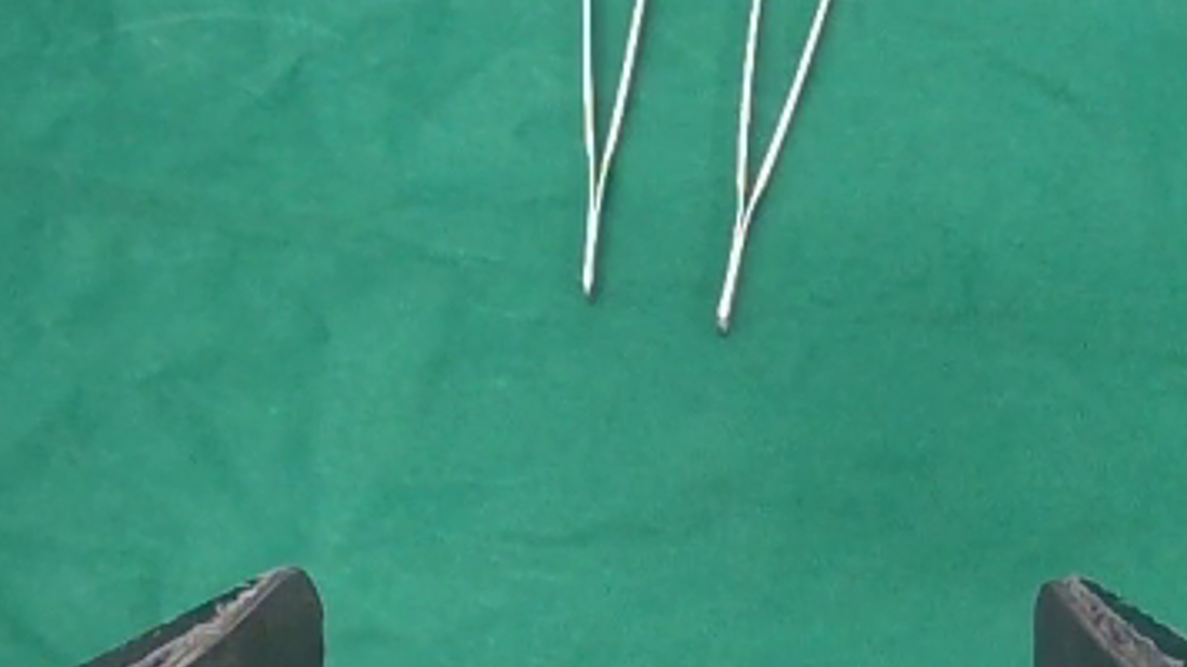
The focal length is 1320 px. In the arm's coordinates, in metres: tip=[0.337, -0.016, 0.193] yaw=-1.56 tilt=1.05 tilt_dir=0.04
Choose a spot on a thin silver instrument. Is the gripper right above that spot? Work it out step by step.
Thin silver instrument: pixel (601, 161)
Where the gripper would land: (746, 637)
Gap right in the image ≈ -0.038 m
Gap up in the image ≈ 0.121 m
Image right, in the arm's axes = (cos(yaw), sin(yaw)) = (cos(-1.56), sin(-1.56)) = (0.011, -1.000)
Image up, in the arm's axes = (-sin(yaw), cos(yaw)) = (1.000, 0.011)
Move = gap right × image right + gap up × image up = -0.038 × (0.011, -1.000) + 0.121 × (1.000, 0.011) = (0.121, 0.039) m
Goal = tip + move = (0.337, -0.016) + (0.121, 0.039) = (0.458, 0.023) m
Length of the move = √(0.121² + 0.039²) = 0.127 m
Lined up (within 0.02 m)? 0.127 ≥ 0.02, so no
